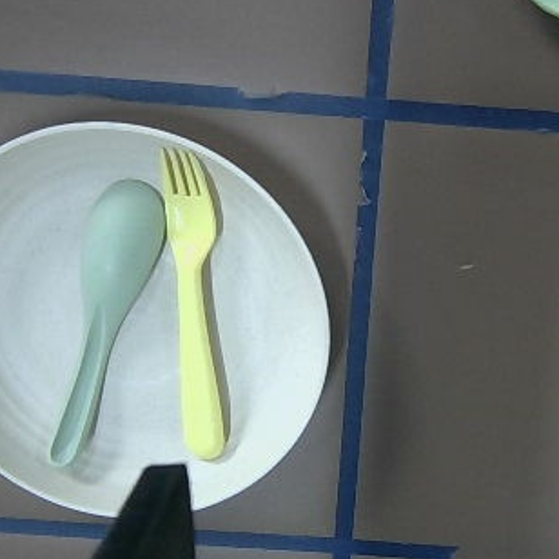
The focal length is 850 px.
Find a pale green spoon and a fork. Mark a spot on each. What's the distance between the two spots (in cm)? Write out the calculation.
Pale green spoon: pixel (127, 224), depth ~ 40.0 cm
Fork: pixel (193, 233), depth ~ 40.3 cm
Offset in the image plane ~ 3.1 cm
Depth offset = 40.3 - 40.0 = 0.3 cm
Total distance = sqrt(offset in the image plane**2 + depth offset**2) = sqrt(3.1**2 + 0.3**2) = 3.1 cm
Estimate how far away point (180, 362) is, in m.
0.430
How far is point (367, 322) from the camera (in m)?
0.429
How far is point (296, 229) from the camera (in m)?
0.396
